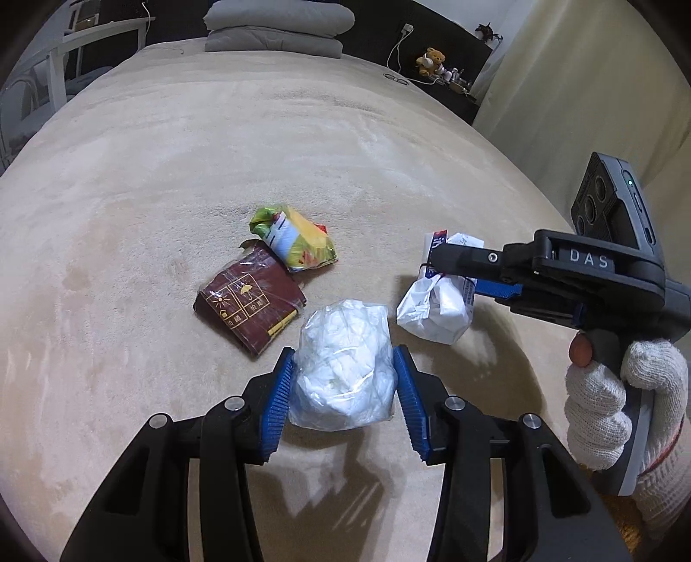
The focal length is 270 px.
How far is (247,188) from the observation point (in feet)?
0.687

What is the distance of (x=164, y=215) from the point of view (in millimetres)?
163

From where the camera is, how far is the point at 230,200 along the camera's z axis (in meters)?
0.196

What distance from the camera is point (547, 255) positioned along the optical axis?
3.68 inches

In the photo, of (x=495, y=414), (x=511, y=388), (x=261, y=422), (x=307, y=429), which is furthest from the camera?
(x=511, y=388)

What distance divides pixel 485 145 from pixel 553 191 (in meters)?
0.696

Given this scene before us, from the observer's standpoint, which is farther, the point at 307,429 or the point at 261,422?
the point at 307,429

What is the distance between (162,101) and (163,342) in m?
0.424

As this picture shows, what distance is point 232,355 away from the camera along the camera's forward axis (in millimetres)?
145

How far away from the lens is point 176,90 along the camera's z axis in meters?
0.316

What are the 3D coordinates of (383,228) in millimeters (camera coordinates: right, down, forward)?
(33, -55, 237)

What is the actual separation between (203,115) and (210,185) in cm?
18.5

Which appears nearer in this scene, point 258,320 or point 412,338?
point 258,320

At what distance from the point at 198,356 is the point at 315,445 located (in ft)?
0.282

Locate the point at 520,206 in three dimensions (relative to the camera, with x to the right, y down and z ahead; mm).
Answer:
(385, -182, 482)

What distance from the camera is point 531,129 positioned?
110.9 cm

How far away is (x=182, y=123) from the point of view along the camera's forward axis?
9.75 inches

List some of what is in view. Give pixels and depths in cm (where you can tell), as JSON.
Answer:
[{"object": "small teddy bear", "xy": [429, 59]}, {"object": "dark red packet", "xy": [248, 304], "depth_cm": 14.3}, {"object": "beige bed cover", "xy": [215, 151], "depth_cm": 23.1}]
